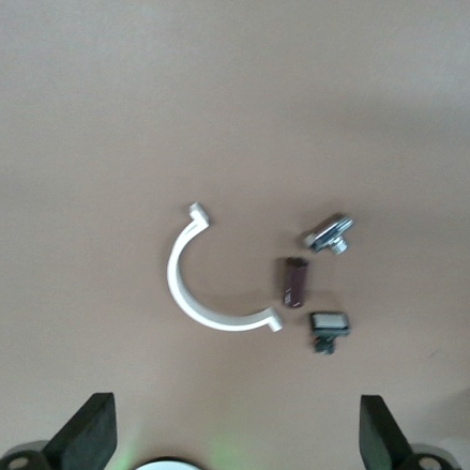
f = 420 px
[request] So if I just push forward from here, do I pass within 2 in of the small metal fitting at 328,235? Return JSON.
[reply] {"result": false}
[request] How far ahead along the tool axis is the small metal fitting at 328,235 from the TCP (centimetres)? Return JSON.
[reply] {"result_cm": 35}
